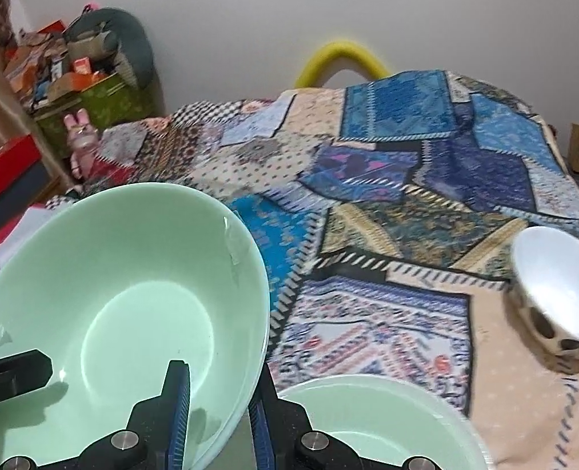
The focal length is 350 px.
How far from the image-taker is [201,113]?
1.008m

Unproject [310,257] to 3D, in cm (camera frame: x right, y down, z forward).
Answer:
(2.2, 2.3, 37.7)

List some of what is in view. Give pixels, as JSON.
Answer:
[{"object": "white bowl", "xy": [567, 298]}]

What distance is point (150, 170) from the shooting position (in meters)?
0.925

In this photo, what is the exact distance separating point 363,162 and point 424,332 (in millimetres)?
316

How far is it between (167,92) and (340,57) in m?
0.895

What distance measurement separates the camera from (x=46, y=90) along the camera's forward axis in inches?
49.31

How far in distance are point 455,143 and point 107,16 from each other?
1.628 m

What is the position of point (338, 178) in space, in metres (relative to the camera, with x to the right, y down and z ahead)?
(0.070, -0.080, 0.492)

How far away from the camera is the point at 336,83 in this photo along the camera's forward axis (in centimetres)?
150.6

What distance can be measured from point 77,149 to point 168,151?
0.931 feet

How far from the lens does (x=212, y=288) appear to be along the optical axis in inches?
5.93

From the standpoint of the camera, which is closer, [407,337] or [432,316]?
[407,337]

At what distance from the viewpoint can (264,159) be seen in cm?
63.6

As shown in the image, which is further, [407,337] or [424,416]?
[407,337]

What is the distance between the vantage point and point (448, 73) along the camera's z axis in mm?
698

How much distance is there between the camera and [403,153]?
64.3 centimetres

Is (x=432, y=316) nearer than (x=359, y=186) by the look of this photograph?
Yes
